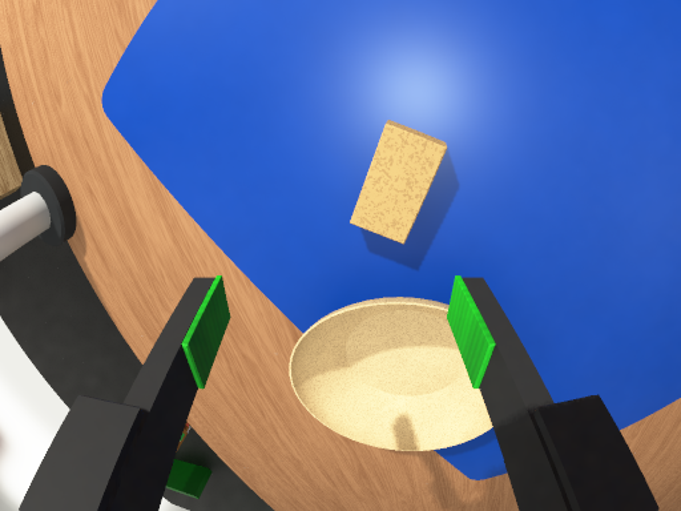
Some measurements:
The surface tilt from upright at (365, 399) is 52 deg.
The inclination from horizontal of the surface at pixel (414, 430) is 50 deg.
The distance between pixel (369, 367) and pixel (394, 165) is 0.17 m.
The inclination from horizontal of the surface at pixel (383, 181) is 0 deg.
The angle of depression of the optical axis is 58 deg.
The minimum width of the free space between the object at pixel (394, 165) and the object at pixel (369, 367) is 0.03 m.
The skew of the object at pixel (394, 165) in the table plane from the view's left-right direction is 73 deg.
